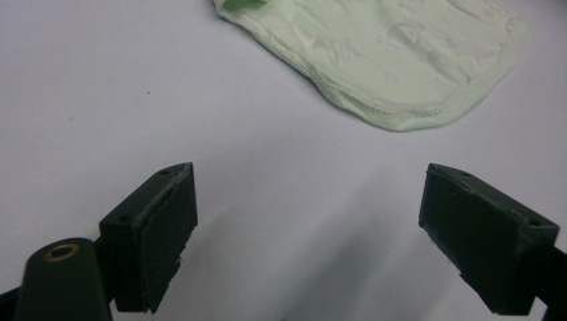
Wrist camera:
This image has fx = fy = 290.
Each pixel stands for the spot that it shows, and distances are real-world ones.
The spot at pixel (x=249, y=195) lies at a distance from the spot at pixel (x=462, y=218) of about 7.7 cm.
The spot at pixel (x=470, y=222) lies at a distance from the spot at pixel (x=149, y=203) of about 7.8 cm.
The spot at pixel (x=455, y=268) lies at a distance from the spot at pixel (x=20, y=210) of about 17.0 cm.
Of the pair the spot at pixel (x=149, y=203) and the spot at pixel (x=20, y=210), the one farther out is the spot at pixel (x=20, y=210).
The depth of the spot at pixel (x=447, y=232) is 8.1 cm.
Looking through the camera, the spot at pixel (x=462, y=218) is about 7.5 cm away.
The spot at pixel (x=470, y=222) sits 7.2 cm from the camera.
